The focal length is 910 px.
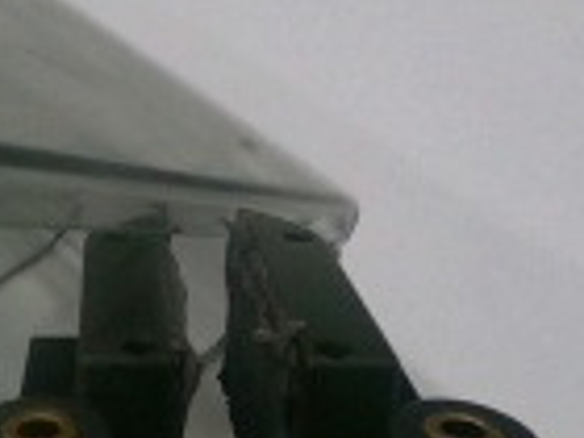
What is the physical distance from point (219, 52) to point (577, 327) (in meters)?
0.11

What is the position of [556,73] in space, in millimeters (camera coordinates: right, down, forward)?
(67, -38, 258)

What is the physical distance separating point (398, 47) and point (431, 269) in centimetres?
7.7

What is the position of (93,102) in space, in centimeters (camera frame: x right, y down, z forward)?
(-5.1, -3.0, 23.1)

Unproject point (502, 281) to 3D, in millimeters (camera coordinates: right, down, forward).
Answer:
(44, 14, 207)

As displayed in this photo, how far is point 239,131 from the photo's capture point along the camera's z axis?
0.750 feet

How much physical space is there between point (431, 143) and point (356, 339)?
6.13 inches

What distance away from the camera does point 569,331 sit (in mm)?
200

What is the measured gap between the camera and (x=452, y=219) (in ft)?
0.71

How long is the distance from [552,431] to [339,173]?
75mm

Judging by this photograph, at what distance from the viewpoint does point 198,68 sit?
0.24 metres

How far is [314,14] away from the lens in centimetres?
26.5

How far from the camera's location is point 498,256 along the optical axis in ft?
0.69

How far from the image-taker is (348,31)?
0.26 metres

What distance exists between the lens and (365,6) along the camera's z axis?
0.27 meters

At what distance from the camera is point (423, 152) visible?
23.1cm

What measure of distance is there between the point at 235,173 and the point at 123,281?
133mm

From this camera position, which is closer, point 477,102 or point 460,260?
point 460,260

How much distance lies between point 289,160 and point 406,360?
2.34 inches
